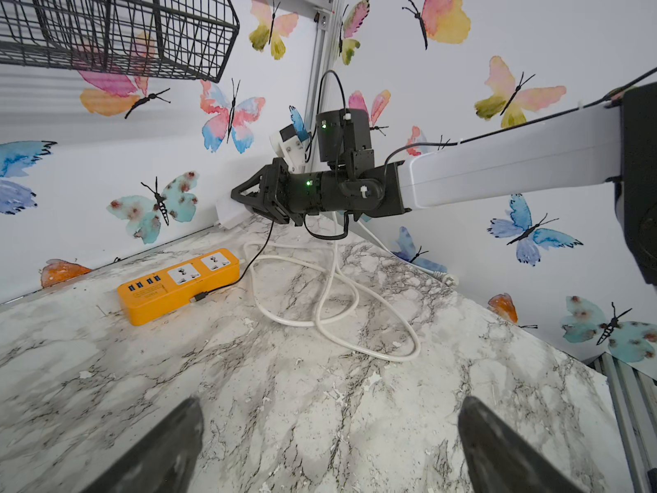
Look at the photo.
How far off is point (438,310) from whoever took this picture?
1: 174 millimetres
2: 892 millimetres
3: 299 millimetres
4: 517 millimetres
4
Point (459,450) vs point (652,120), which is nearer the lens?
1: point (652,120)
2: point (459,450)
1
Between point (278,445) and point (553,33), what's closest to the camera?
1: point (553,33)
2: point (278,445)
2
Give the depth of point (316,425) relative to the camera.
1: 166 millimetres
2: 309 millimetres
2
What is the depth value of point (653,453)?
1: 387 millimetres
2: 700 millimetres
1
